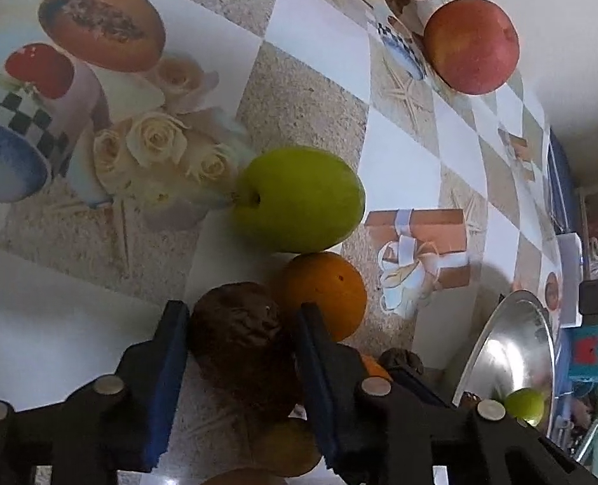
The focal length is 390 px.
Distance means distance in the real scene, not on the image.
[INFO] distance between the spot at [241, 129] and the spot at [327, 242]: 5.8 cm.
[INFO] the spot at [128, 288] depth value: 11.9 cm.
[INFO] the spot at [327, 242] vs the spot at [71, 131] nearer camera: The spot at [71, 131].
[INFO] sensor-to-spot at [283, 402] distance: 12.8 cm.
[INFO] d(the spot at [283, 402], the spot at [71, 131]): 11.8 cm.
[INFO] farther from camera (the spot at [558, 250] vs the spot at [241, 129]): The spot at [558, 250].
